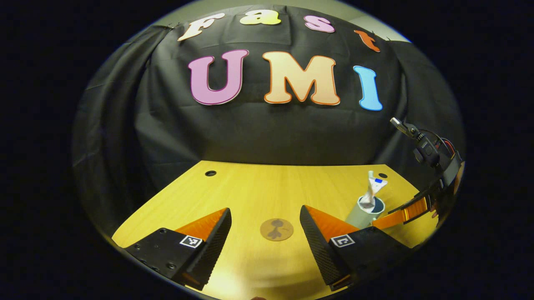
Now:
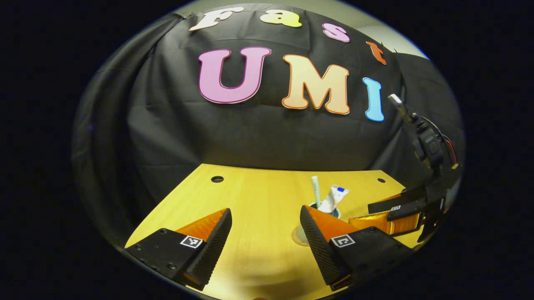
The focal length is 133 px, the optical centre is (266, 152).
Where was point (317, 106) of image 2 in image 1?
[301, 98]
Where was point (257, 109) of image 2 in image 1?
[244, 107]
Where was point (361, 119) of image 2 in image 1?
[354, 109]
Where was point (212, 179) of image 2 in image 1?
[206, 173]
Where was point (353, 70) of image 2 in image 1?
[341, 59]
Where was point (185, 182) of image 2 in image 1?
[183, 176]
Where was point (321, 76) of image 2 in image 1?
[304, 68]
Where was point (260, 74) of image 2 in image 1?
[241, 75]
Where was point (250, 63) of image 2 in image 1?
[231, 66]
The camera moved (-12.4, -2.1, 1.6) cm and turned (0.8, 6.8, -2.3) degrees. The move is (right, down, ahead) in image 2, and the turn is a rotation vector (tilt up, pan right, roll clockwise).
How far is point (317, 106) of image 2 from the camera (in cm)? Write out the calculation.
In image 1: (301, 98)
Lens distortion: too large to triangulate
Depth by eye ~ 54.3 cm
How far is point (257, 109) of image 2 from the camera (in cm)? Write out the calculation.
In image 1: (244, 107)
Lens distortion: too large to triangulate
Depth by eye ~ 54.2 cm
